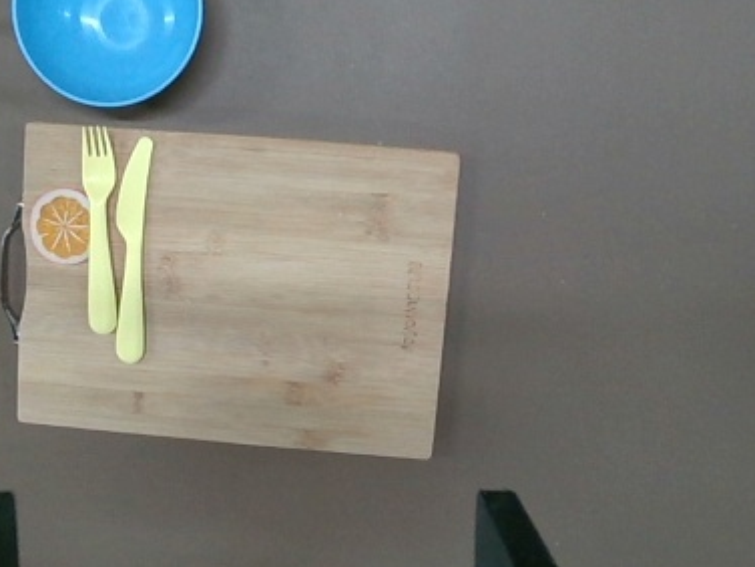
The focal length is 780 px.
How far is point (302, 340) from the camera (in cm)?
59.3
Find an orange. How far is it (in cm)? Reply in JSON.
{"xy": [61, 214], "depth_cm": 59.2}
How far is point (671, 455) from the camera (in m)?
0.60
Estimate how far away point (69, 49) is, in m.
0.57
